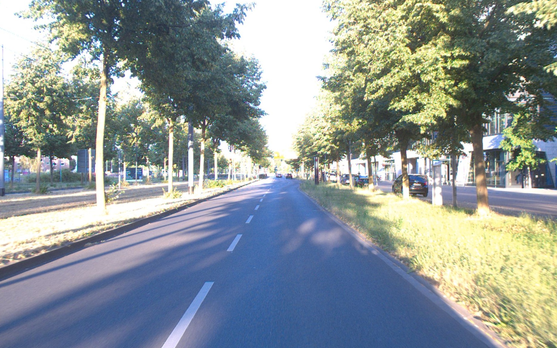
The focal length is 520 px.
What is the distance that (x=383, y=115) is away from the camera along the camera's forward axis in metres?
25.3

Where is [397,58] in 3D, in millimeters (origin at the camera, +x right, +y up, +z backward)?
(3268, 2997, -14019)

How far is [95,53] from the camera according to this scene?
16163mm

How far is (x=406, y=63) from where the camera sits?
13400 mm

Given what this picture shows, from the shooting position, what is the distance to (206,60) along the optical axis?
15.4 meters

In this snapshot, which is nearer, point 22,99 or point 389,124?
point 389,124

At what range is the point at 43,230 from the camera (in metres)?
12.0

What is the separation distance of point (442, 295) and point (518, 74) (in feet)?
27.2

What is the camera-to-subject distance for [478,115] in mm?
15830

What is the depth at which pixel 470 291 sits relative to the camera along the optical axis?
6.11 m

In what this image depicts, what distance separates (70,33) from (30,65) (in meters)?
22.3

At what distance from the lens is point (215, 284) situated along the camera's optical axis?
23.2 feet

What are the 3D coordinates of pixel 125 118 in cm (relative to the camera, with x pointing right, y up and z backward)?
(-1432, 497, -4870)

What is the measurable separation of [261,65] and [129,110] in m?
23.3

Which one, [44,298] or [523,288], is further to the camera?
[44,298]

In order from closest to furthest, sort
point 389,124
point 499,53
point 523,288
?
point 523,288
point 499,53
point 389,124

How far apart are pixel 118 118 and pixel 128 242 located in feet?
131

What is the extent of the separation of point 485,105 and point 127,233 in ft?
34.0

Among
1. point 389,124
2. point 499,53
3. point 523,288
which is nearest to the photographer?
point 523,288

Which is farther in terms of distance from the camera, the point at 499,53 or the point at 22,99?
the point at 22,99

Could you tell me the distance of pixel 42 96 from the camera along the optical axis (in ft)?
115

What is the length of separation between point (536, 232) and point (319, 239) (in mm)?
4839

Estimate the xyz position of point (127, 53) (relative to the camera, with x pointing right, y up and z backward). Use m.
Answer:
(-4.96, 3.79, -17.03)
